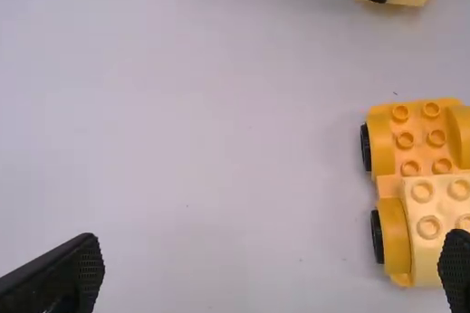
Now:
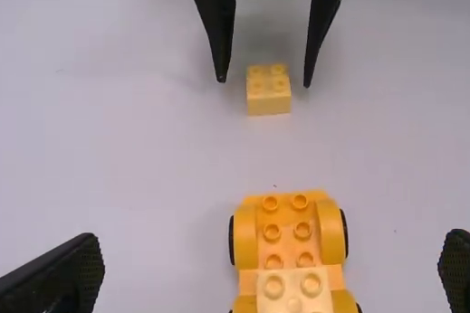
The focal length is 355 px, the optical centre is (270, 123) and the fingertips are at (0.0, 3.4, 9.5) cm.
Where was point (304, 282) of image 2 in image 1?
[453, 187]
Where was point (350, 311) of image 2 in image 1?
out of view
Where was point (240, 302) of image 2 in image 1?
[385, 204]
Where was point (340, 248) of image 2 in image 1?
out of view
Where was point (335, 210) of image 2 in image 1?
out of view
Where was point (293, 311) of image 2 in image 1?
[445, 213]
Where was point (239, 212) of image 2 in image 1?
[371, 121]
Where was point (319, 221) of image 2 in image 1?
[457, 129]
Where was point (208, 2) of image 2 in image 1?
out of view
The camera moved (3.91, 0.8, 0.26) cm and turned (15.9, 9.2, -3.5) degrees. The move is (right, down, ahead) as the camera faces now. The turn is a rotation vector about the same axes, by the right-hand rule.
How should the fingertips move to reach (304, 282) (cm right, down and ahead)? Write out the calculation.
Same point in image 1: (453, 187)
Lens distortion: small
Corrected for the turn = (453, 187) rotated by (-15.9, -9.2, 3.5) degrees = (392, 299)
Disparity in x = 392 − 304 = 88 px
Pixels from centre = 392 − 270 = 122 px
Depth = (focal length × move right − pixels from centre × move ahead) ÷ disparity = (355 × 3.91 − 122 × 0.26) ÷ 88 = (1388.05 − 31.72) ÷ 88 = 1356.33 ÷ 88 = 15.4 cm
Right of the camera = (x − centre x) × depth ÷ focal length = (304 − 270) × 15.4 ÷ 355 = 1.5 cm
Down from the camera = (y − centre y) × depth ÷ focal length = (282 − 123) × 15.4 ÷ 355 = 6.9 cm
Offset = (right, down, depth) − fingertips = (1.5, 6.9, 15.4) − (0.0, 3.4, 9.5) = (1.5, 3.5, 5.9) cm
Between the fingers? no
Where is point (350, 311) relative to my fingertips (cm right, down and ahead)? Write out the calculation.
Same point in image 1: out of view, so can't triangulate
Depth ≈ 15.0 cm
Right of the camera = (x − centre x) × depth ÷ focal length = (350 − 270) × 15.0 ÷ 355 = 3.4 cm
Down from the camera = (y − centre y) × depth ÷ focal length = (311 − 123) × 15.0 ÷ 355 = 7.9 cm
Offset = (right, down, depth) − fingertips = (3.4, 7.9, 15.0) − (0.0, 3.4, 9.5) = (3.4, 4.5, 5.5) cm
Between the fingers? no
